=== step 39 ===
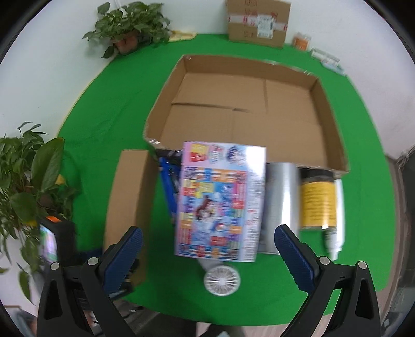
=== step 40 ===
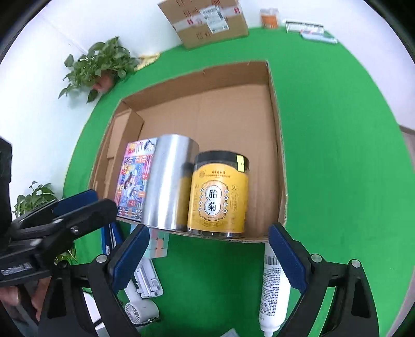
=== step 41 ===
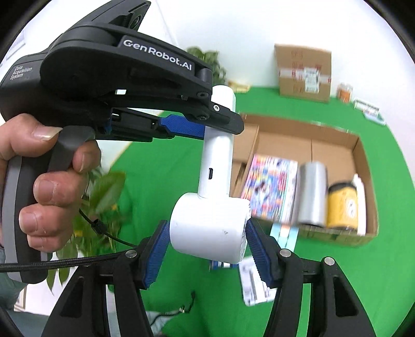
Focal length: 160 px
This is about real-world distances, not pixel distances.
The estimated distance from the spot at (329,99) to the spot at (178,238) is 77.9 cm.
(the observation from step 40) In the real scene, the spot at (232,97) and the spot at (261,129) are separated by 11.3 cm, point to point.
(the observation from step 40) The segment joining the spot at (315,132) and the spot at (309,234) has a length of 18.6 cm.
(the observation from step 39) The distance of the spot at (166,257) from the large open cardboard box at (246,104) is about 38.2 cm.
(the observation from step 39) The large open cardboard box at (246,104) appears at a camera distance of 34.9 cm.
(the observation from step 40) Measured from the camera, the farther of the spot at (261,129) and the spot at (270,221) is the spot at (261,129).
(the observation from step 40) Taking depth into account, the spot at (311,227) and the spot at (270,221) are 7.2 cm apart.
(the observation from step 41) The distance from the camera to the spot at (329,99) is 48.0 cm.
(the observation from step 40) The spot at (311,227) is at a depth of 21.0 cm.
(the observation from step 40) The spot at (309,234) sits 20.9 cm from the camera.
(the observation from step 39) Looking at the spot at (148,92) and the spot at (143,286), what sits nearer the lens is the spot at (143,286).
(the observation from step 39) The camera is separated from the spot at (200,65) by 37.0 cm.
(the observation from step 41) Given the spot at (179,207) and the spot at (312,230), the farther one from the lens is the spot at (312,230).
